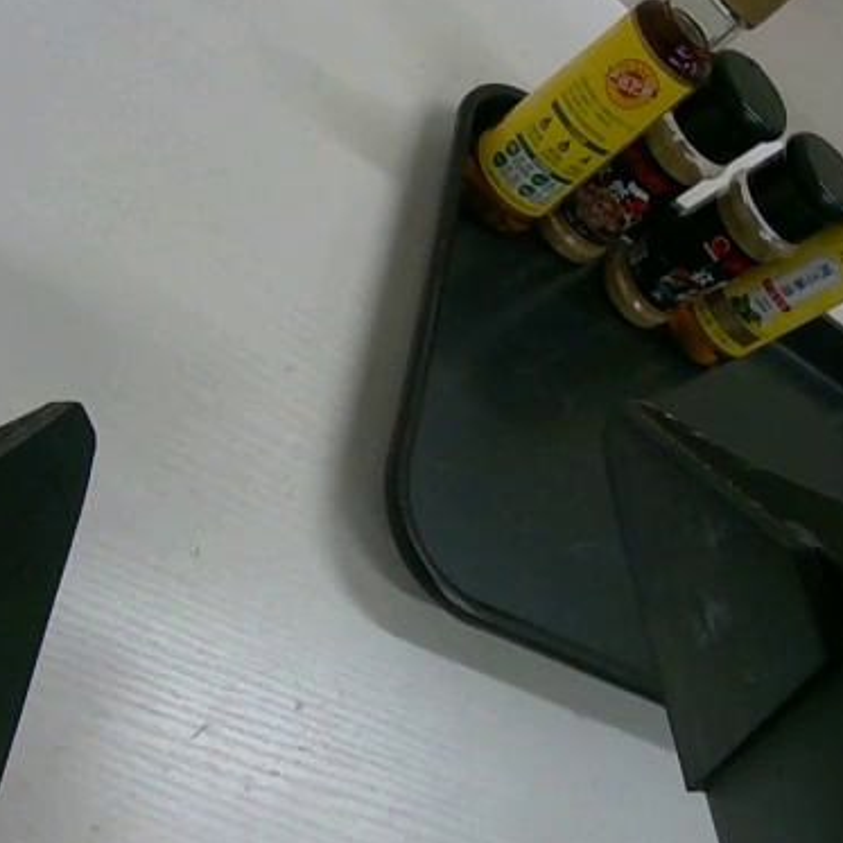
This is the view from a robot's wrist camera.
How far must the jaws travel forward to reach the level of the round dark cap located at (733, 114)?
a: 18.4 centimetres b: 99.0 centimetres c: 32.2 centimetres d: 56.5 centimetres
a
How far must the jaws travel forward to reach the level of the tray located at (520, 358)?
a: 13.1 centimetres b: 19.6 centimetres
a
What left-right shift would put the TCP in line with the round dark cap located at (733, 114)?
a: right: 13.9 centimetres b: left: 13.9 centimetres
a
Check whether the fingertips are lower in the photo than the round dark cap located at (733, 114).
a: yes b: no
a
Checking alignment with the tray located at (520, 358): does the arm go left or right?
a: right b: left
a
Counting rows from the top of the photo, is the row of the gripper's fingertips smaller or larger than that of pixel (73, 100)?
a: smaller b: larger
b
